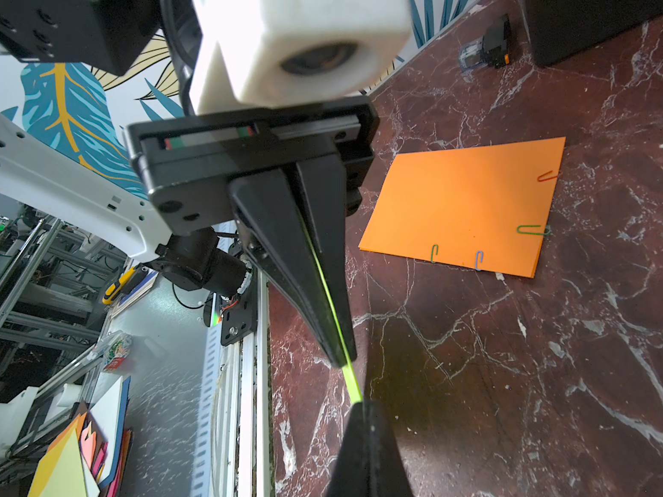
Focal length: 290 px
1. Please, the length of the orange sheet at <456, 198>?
208 mm
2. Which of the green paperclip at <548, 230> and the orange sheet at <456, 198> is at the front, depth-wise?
the green paperclip
